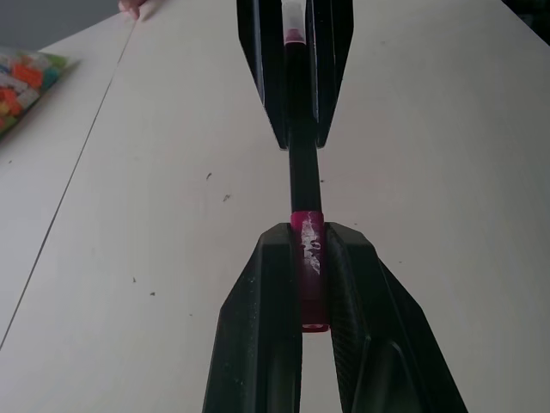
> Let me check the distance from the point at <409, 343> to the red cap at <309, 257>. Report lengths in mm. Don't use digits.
Thirty-five millimetres.
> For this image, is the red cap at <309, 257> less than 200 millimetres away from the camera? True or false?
True.
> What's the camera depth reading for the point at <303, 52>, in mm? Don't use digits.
One hundred fourteen millimetres.
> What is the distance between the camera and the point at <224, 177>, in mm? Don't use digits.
Two hundred twenty-seven millimetres.
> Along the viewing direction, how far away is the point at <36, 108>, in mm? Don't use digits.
Four hundred eight millimetres.
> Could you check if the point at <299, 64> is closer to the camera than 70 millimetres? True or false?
False.
